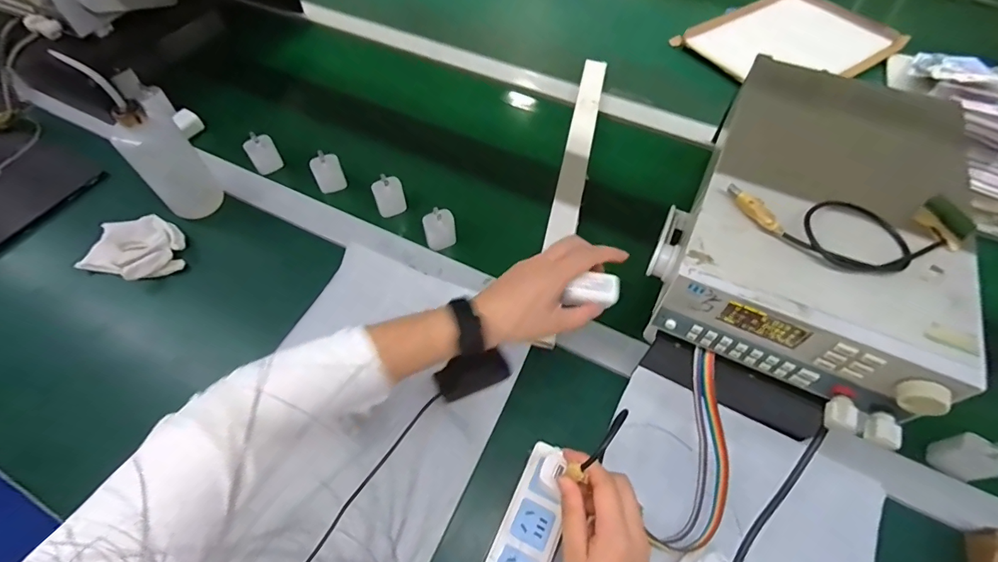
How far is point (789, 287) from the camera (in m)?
0.392
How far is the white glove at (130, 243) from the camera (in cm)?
60.9
